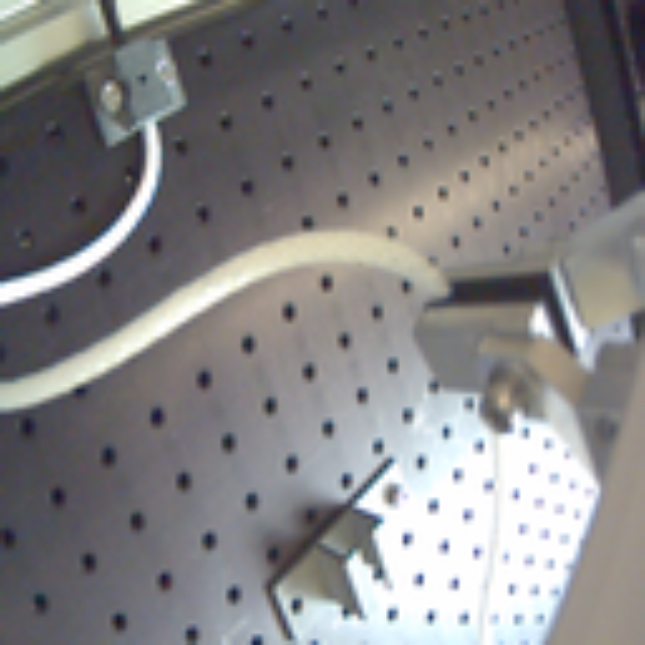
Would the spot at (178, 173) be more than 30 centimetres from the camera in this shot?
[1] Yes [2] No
2
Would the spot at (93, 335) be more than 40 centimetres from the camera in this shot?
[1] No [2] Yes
1
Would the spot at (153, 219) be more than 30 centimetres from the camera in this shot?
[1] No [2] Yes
1
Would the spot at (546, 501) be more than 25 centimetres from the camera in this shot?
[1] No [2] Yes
2
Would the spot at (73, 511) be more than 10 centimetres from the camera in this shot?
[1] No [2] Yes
2
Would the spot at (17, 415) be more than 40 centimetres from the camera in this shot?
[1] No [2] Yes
1
